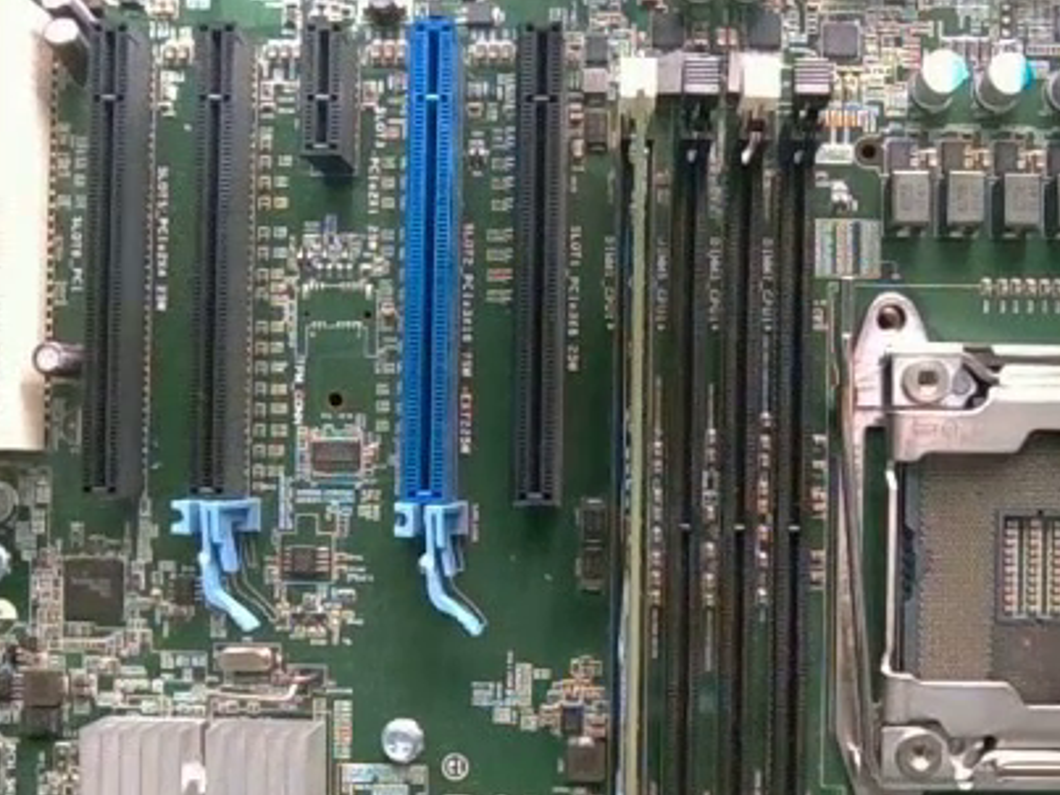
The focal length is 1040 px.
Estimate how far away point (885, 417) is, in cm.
19.7
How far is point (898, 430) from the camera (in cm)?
19.3
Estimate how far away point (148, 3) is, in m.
0.20
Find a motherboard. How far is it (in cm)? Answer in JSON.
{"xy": [548, 351], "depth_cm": 19.7}
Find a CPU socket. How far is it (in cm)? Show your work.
Location: (1035, 514)
Endpoints: (1038, 789), (1042, 347)
Apparent size = √((1042 - 1038)² + (789 - 347)²) = 442 px
Physical size ≈ 8.3 cm
Depth = focal length · physical size / apparent size = 1040 · 8.3 / 442 = 19.5 cm
